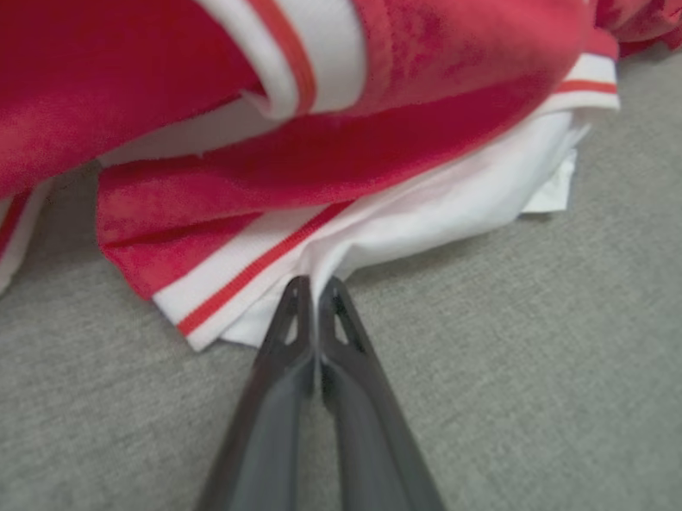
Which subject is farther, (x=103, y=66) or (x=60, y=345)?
(x=60, y=345)

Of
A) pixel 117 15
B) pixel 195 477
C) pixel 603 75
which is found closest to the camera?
pixel 117 15

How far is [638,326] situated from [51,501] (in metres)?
0.173

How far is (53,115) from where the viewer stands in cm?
6.9

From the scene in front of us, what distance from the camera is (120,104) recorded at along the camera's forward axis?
0.070m

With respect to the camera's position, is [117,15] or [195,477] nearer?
[117,15]

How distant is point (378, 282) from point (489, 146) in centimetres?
4.9

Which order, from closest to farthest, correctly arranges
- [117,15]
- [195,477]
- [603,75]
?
[117,15], [195,477], [603,75]

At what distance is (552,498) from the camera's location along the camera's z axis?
106 millimetres

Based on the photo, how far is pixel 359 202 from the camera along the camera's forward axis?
11.2cm

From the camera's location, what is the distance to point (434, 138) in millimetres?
108

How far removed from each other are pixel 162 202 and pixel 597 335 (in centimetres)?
13.5

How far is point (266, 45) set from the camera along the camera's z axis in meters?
0.061

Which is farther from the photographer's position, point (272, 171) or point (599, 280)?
point (599, 280)

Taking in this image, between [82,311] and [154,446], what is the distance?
36 millimetres

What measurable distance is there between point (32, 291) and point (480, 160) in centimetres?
11.9

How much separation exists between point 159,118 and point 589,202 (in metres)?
0.162

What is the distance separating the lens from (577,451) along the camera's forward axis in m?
0.115

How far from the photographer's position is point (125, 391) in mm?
90

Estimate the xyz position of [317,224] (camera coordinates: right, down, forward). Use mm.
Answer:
(-6, -8, 110)

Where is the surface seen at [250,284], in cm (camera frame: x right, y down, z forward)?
(-2.1, 0.7, 10.0)

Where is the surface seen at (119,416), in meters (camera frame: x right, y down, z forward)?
(-0.047, 0.034, 0.088)

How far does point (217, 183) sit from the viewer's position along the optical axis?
0.097 meters
